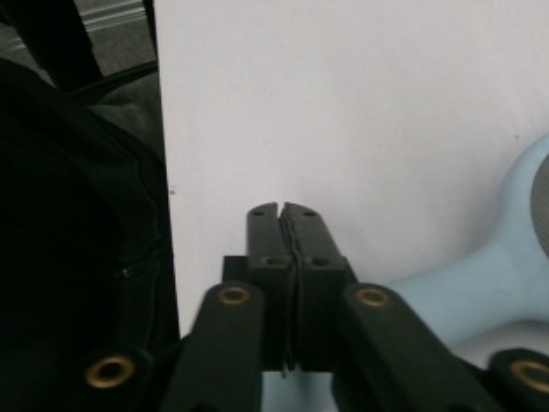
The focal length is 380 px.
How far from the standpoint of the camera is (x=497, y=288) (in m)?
0.112

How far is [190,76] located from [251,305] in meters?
0.131

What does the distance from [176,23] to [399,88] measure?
10.7 cm

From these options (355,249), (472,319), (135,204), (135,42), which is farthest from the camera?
(135,42)

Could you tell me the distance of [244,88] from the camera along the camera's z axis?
6.40 inches

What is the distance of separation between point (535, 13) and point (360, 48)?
0.069 meters

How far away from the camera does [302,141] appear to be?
0.497 feet

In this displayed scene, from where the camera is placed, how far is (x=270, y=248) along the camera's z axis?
81 mm

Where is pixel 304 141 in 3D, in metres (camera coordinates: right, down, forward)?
(0.011, -0.026, 0.152)

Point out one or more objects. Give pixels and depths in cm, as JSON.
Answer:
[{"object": "pale blue hairbrush", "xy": [520, 276], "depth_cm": 11.1}]

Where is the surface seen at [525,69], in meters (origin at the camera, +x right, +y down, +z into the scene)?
(0.095, -0.052, 0.153)

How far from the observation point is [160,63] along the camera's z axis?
17.1cm

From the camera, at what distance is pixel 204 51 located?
0.562 feet

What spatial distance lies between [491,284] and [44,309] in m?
0.181

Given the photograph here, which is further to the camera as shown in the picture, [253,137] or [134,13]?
[134,13]

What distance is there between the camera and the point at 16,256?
16.5 centimetres

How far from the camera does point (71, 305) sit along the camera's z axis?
181 millimetres

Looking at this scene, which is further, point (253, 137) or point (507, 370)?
point (253, 137)
